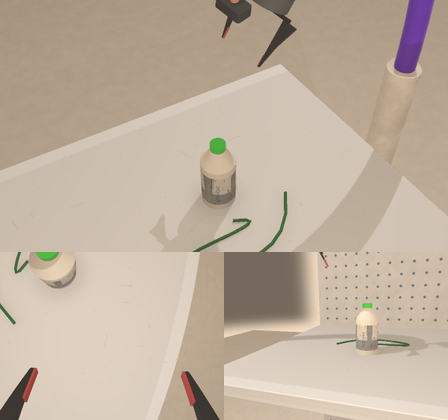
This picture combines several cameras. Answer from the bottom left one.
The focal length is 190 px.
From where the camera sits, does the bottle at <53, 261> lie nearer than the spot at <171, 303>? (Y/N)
Y
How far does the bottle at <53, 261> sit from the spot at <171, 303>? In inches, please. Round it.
approximately 11 inches
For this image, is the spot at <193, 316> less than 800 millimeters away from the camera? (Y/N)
N
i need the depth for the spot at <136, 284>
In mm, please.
approximately 380 millimeters
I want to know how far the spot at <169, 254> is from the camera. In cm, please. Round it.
approximately 38 centimeters
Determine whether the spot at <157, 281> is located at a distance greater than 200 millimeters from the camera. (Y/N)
Y
